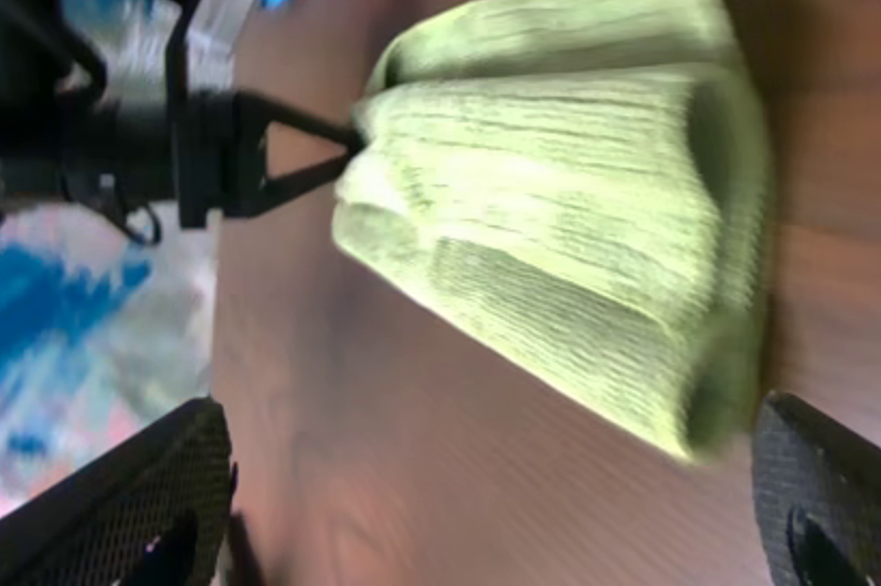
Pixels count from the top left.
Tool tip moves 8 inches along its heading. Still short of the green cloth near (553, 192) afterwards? No.
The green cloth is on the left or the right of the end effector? Right.
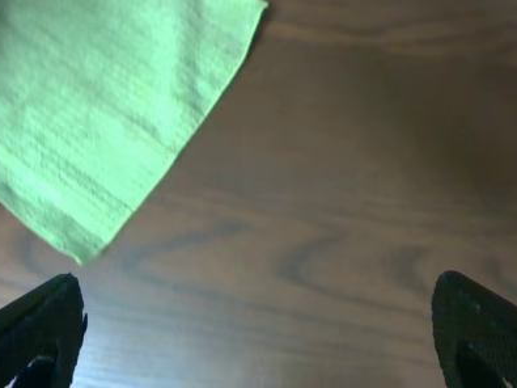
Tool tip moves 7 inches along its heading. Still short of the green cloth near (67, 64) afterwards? Yes.
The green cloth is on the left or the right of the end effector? Left.
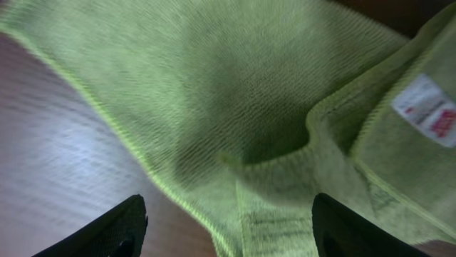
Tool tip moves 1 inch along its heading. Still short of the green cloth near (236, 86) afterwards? Yes.
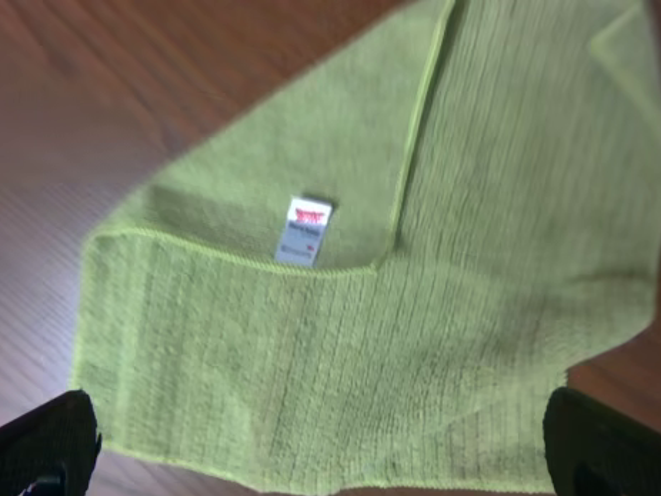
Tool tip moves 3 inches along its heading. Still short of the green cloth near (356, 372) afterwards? Yes.
